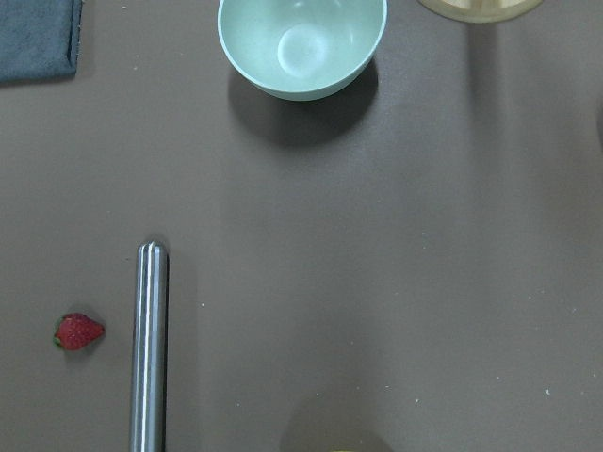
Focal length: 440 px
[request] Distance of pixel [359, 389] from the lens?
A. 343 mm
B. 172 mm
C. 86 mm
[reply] A
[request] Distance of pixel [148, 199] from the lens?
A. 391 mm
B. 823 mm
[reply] A
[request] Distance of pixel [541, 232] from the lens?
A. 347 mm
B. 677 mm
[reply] A
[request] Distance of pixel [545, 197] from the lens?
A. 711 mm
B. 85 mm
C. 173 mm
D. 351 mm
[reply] D
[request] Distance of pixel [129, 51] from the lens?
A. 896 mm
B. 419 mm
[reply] B
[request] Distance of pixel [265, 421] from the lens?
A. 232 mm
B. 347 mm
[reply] B
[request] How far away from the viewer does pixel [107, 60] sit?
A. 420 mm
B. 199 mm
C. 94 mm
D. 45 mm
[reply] A
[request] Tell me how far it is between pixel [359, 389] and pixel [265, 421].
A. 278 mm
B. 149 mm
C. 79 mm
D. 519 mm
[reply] C
